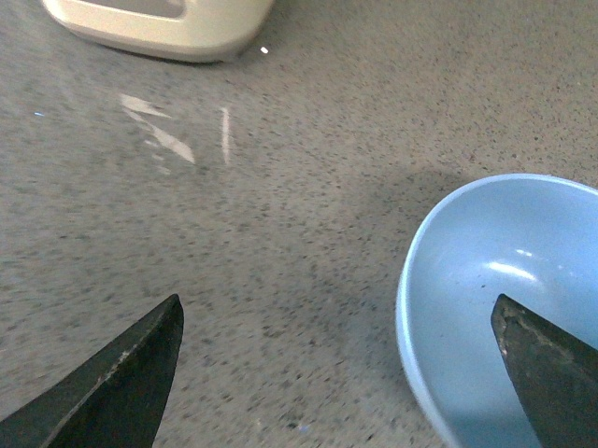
<question>Find the depth of the spot at [27, 381].
Options: 15.9 centimetres | 7.4 centimetres | 3.5 centimetres | 1.6 centimetres</question>
<answer>15.9 centimetres</answer>
<question>Using depth, how far is the spot at [27, 381] from the spot at [231, 258]?
Options: 6.9 centimetres | 15.1 centimetres | 4.7 centimetres | 10.2 centimetres</question>
<answer>10.2 centimetres</answer>
<question>What's the camera depth reading for the spot at [589, 206]?
Options: 8.8 centimetres | 16.2 centimetres | 4.8 centimetres</question>
<answer>16.2 centimetres</answer>
<question>Of the spot at [157, 411] and the spot at [231, 258], which lies nearer to the camera?
Options: the spot at [231, 258] | the spot at [157, 411]</question>
<answer>the spot at [157, 411]</answer>
<question>The spot at [249, 247] — depth?
Options: 41.0 centimetres | 85.5 centimetres | 178.4 centimetres | 19.7 centimetres</question>
<answer>19.7 centimetres</answer>
<question>Please compute the straight-line distance between the spot at [249, 247] and the spot at [589, 206].
Options: 31.3 centimetres | 61.8 centimetres | 15.8 centimetres | 8.0 centimetres</question>
<answer>15.8 centimetres</answer>
<question>Estimate depth: the spot at [226, 63].
Options: 26.1 centimetres | 45.1 centimetres</question>
<answer>26.1 centimetres</answer>
<question>I need to know if the spot at [78, 251] is closer than 8 centimetres to the camera.
Options: Yes | No</question>
<answer>No</answer>
